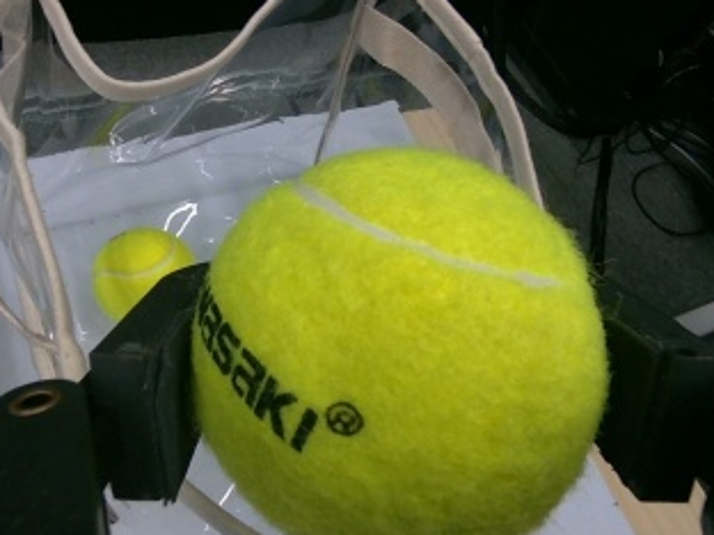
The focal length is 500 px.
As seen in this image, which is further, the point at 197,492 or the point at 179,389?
the point at 197,492

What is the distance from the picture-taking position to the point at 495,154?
251 mm

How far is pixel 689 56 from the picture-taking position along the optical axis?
4.977ft

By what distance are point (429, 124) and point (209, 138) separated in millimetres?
224

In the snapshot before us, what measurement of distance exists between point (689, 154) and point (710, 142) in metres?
0.082

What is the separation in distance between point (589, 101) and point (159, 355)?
5.635 feet

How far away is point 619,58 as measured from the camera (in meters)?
1.394

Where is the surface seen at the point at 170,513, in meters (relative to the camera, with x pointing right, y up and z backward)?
(-0.113, -0.150, -0.297)

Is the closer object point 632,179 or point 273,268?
point 273,268

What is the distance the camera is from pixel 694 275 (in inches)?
55.14

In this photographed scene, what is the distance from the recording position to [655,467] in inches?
2.91

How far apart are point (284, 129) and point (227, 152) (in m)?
0.059

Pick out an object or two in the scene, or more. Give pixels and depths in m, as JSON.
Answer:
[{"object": "yellow tennis ball", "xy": [394, 346], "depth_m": 0.059}]

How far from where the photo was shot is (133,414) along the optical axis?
0.067 m

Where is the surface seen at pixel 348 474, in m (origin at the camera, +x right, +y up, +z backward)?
(-0.001, -0.025, -0.060)

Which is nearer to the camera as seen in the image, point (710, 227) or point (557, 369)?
point (557, 369)

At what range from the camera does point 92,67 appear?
0.193 metres

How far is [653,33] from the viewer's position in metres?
1.301
